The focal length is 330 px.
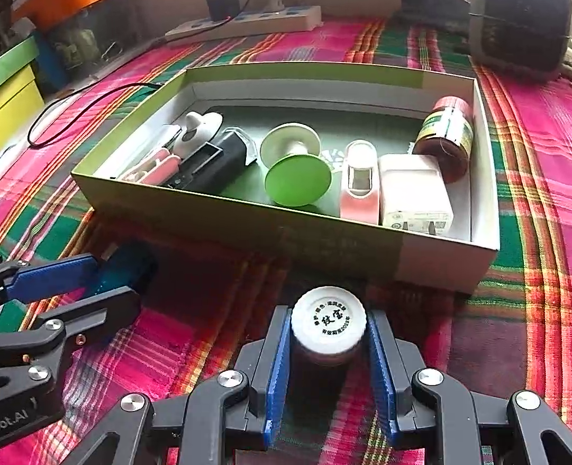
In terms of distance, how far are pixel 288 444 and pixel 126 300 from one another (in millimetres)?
92

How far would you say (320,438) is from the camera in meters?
0.10

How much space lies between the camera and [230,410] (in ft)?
0.24

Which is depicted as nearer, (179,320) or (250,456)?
(250,456)

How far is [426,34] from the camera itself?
0.36 m

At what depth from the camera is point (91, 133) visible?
29.8cm

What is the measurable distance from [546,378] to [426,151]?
12.7cm

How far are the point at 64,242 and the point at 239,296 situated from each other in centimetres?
14.7

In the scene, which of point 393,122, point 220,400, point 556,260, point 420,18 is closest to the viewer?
point 220,400

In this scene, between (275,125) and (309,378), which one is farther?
(275,125)

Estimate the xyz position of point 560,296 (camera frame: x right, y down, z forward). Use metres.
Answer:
(0.130, 0.031, 0.113)

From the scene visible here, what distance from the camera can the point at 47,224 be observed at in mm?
212

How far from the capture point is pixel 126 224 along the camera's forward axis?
0.625 ft

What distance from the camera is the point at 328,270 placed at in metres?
0.15

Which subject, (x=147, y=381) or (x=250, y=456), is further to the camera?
(x=147, y=381)

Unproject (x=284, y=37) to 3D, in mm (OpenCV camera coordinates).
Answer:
(-9, -266, 391)

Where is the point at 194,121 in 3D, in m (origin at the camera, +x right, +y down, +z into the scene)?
(-0.063, -0.074, 0.204)

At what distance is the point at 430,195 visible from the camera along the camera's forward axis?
139 mm

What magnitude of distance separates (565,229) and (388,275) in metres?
0.12

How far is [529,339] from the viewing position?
105mm

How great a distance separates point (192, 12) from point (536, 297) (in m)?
0.69

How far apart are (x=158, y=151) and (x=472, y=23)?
338 mm

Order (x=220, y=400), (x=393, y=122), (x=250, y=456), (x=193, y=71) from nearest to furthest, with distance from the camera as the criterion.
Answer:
(x=220, y=400), (x=250, y=456), (x=393, y=122), (x=193, y=71)
